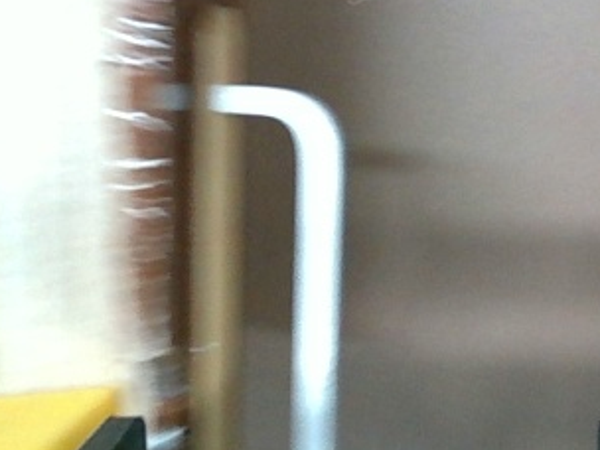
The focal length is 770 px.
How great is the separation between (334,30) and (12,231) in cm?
15.9

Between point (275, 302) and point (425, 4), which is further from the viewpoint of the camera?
point (275, 302)

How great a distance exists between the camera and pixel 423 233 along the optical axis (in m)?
0.35

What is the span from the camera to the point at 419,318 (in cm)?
36.0

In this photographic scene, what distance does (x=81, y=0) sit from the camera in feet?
0.80

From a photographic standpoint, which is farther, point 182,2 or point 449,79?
point 449,79

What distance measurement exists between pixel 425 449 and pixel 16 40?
0.834ft

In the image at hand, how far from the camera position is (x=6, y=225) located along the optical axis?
262mm

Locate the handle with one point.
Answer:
(314, 259)

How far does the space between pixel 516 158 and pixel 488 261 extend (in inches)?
1.94

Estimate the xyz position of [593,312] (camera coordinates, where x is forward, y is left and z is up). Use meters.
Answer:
(0.340, -0.134, -0.041)

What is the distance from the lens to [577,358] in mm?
346

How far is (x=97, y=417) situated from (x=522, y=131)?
0.668 ft

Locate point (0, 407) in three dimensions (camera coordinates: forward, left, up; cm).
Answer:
(26.1, 9.1, -5.6)

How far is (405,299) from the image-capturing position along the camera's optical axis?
360mm

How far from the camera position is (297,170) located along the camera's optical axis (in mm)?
359

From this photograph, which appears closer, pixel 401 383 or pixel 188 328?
pixel 188 328

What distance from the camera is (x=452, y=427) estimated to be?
36.8 cm
